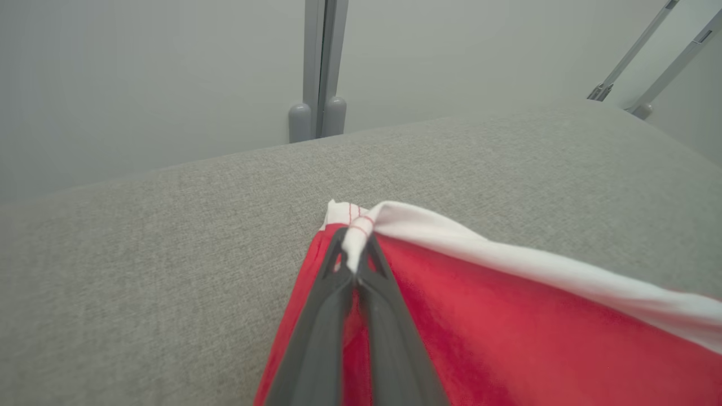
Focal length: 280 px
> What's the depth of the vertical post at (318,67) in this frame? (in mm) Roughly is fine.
448
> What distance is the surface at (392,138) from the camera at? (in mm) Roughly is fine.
238
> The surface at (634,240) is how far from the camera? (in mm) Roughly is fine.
204
